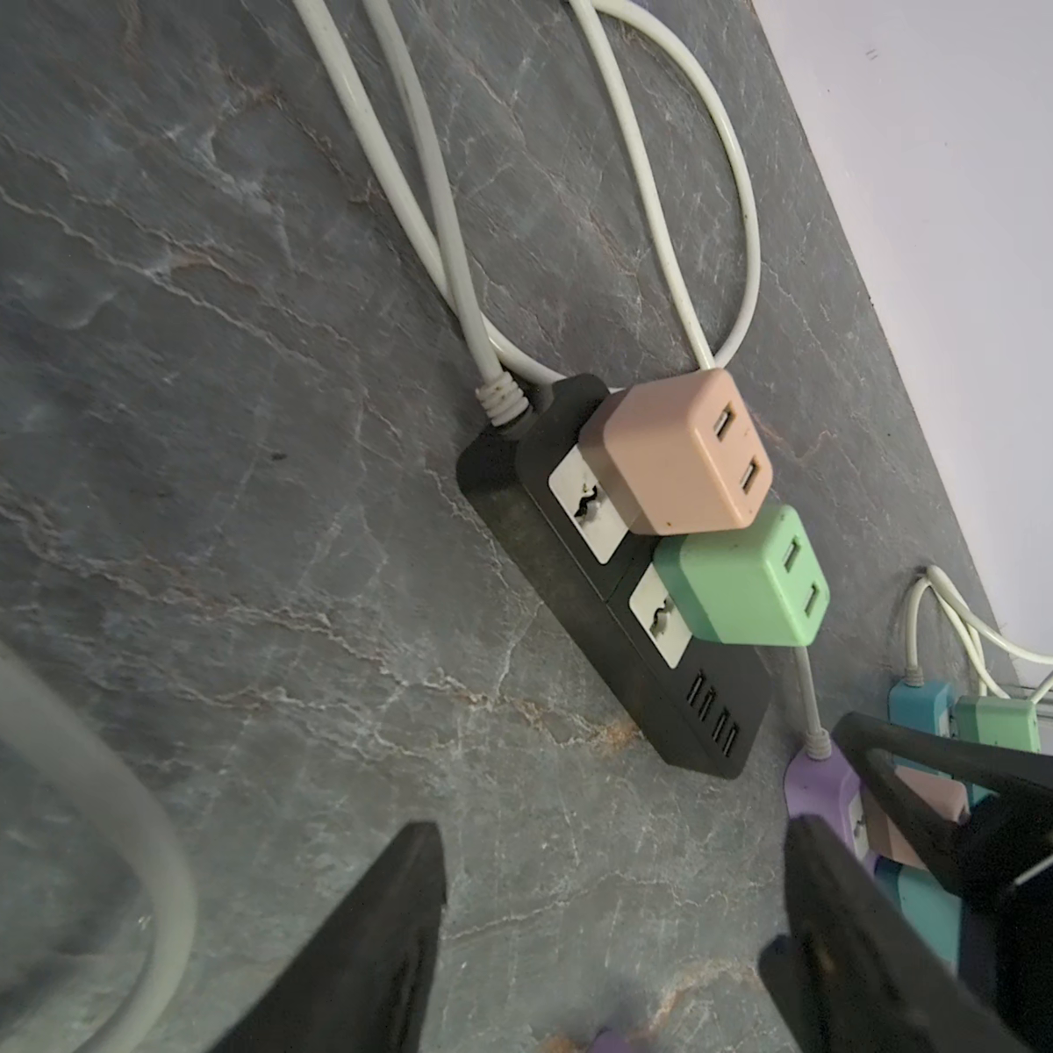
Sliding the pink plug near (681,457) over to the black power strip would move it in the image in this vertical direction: down.
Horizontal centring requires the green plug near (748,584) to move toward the left.
